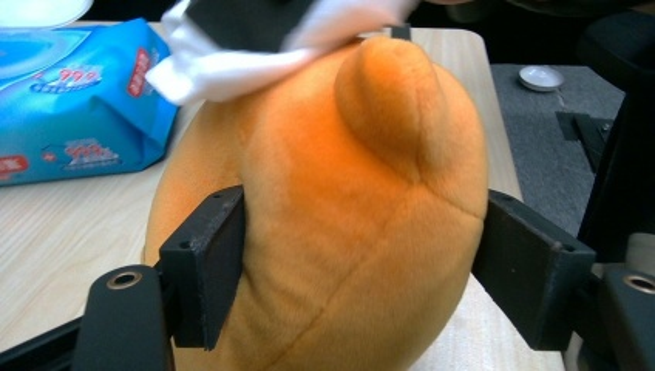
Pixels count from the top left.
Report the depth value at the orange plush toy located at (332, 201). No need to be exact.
Approx. 3 inches.

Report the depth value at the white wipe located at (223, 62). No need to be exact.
Approx. 3 inches.

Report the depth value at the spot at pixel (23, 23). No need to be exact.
Approx. 10 inches.

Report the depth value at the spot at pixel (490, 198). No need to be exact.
Approx. 3 inches.

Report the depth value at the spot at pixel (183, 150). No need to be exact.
Approx. 4 inches.

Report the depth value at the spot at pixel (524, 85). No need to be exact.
Approx. 58 inches.

